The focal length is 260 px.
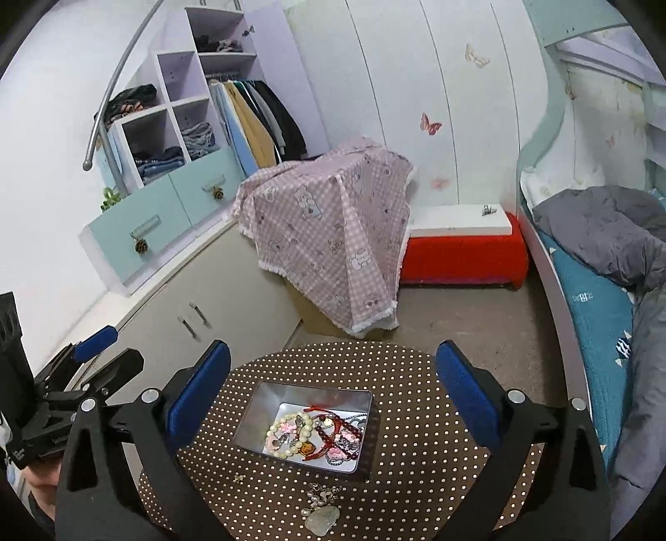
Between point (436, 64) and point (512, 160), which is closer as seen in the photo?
point (436, 64)

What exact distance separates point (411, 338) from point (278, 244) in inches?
30.09

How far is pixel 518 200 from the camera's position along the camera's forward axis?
1.15m

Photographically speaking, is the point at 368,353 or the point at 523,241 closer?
the point at 368,353

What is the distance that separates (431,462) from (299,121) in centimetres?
157.0

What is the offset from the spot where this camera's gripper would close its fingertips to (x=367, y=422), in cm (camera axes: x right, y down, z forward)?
(3.3, 10.8, 8.6)

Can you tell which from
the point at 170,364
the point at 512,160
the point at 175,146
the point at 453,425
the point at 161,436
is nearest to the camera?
the point at 161,436

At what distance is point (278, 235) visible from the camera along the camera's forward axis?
1.04m

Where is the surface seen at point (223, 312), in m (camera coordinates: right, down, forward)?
(-0.418, 0.159, 0.927)

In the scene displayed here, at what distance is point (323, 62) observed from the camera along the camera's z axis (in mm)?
1099

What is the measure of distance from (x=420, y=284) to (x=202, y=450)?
4.612 ft

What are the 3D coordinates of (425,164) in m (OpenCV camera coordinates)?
(0.531, -0.606, 1.302)

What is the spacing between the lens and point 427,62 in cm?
92.9

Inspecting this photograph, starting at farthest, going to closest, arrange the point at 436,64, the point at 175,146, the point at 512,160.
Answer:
1. the point at 512,160
2. the point at 436,64
3. the point at 175,146

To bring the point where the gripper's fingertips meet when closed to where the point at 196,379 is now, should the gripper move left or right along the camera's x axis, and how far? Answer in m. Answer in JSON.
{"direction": "left", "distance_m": 0.050}

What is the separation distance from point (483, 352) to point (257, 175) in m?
1.28

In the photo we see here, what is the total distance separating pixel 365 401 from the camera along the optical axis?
0.849 ft

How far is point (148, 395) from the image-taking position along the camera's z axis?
0.203 feet

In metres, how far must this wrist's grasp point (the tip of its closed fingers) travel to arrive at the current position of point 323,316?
1.14

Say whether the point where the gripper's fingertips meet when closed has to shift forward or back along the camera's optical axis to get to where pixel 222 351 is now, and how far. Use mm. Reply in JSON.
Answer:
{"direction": "back", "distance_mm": 27}

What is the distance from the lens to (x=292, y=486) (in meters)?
0.22

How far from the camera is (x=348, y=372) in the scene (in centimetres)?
34.7

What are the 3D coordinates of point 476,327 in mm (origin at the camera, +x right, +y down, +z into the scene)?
(711, 273, 1100)

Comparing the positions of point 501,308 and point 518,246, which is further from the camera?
point 501,308

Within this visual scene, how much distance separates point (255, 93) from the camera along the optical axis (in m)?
1.05

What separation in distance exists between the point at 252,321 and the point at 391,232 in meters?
0.75

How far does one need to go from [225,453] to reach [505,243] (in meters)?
1.32
